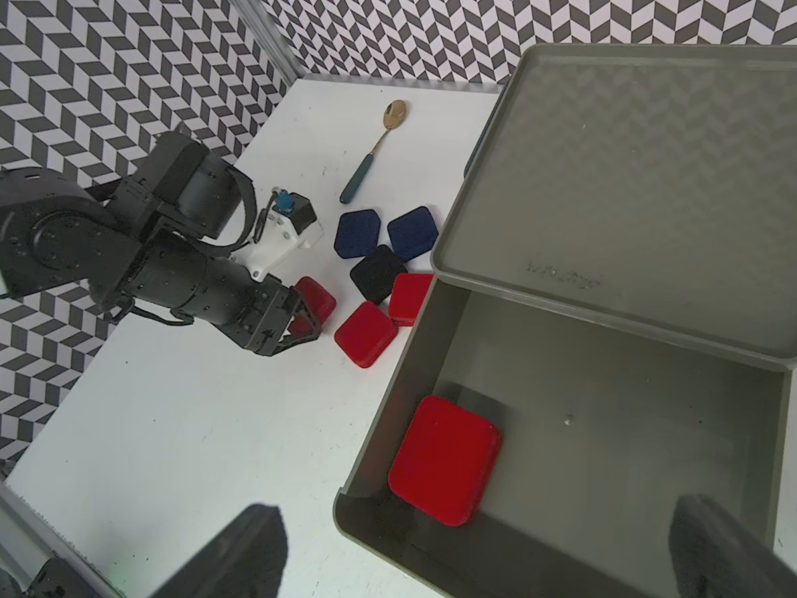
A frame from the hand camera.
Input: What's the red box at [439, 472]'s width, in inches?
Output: Approximately 2.1 in.
